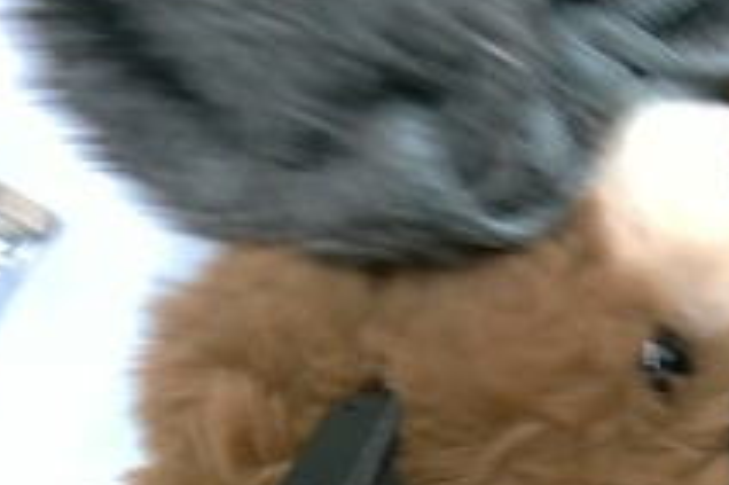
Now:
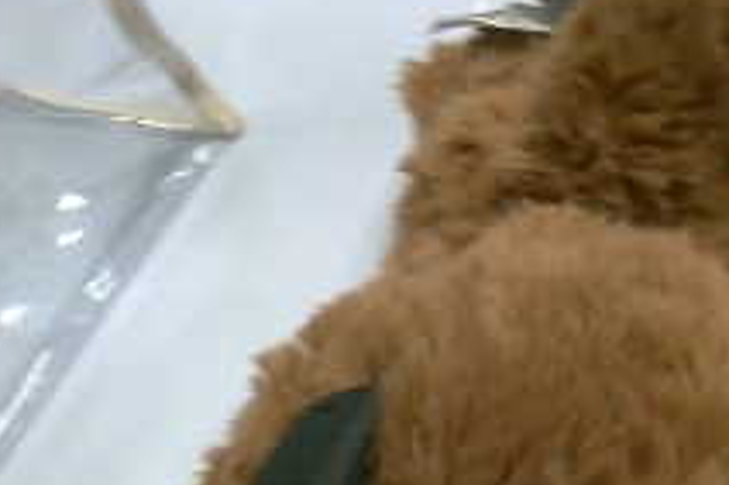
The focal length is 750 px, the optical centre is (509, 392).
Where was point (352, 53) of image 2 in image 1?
hidden
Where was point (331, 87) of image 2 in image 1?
hidden
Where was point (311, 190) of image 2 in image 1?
[133, 285]
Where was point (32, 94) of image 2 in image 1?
out of view
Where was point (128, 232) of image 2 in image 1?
out of view
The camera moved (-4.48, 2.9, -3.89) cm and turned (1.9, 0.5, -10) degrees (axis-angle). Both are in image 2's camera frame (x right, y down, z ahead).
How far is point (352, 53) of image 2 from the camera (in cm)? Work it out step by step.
In image 1: hidden, so can't triangulate
Depth by eye ≈ 34.4 cm
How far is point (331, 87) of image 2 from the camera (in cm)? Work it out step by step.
In image 1: hidden, so can't triangulate
Depth by eye ≈ 32.8 cm
